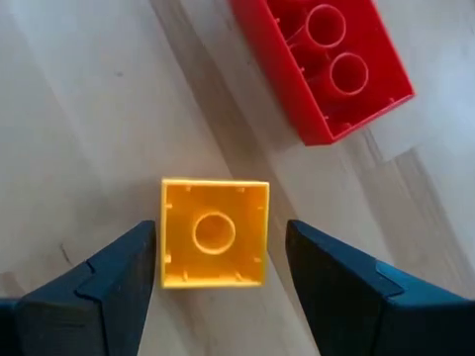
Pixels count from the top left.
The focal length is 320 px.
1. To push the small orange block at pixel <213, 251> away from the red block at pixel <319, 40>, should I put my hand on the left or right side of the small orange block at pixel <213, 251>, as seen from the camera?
Right
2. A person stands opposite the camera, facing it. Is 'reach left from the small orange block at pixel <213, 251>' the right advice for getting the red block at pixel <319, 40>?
Yes
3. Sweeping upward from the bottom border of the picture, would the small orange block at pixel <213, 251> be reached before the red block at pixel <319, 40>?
Yes
